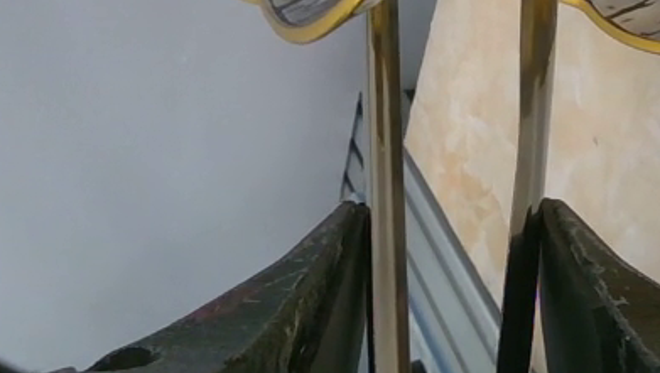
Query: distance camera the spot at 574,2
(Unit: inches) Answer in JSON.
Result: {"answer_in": 8.0}
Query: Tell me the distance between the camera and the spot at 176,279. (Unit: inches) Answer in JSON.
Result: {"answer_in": 21.4}
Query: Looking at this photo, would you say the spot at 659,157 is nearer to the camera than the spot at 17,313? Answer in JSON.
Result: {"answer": true}
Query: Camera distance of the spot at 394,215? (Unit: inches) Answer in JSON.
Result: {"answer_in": 5.3}
